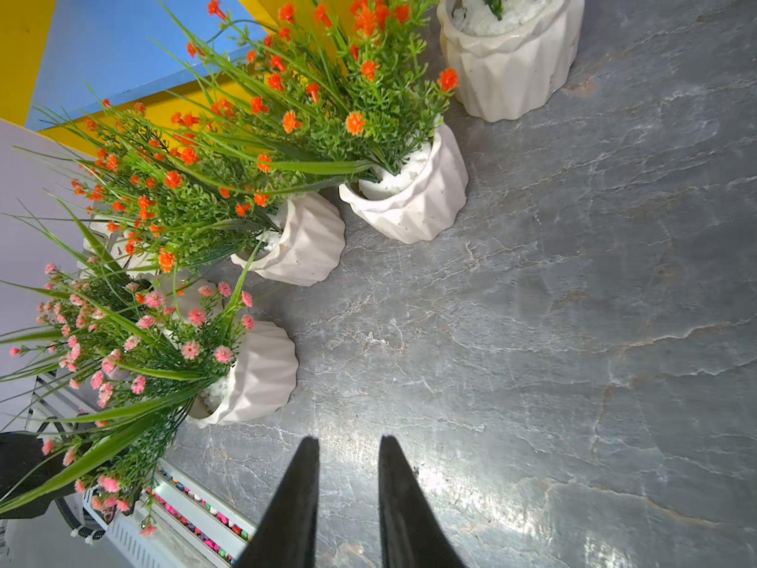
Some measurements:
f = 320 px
For alignment with the pink plant near [192, 348], is a left correction of the hand required? Return a boolean.
Answer:
true
Lateral offset direction of the white pot near [511, 67] relative to the TCP: left or right? Tell me briefly.
Answer:
The white pot near [511, 67]? right.
From the camera, how far is the pink plant near [192, 348]? [cm] Tell me briefly.
Answer:
Estimated at 19.9 centimetres.
In the wrist cam view, is the white pot near [511, 67] up or down from where the gripper points, and by how much? [cm] Tell me briefly.
Answer:
Jog 10.9 centimetres up.
How far in front of the end effector tip, along its axis, is the white pot near [511, 67]? [cm] Tell me briefly.
Answer:
Around 18.3 centimetres forward.
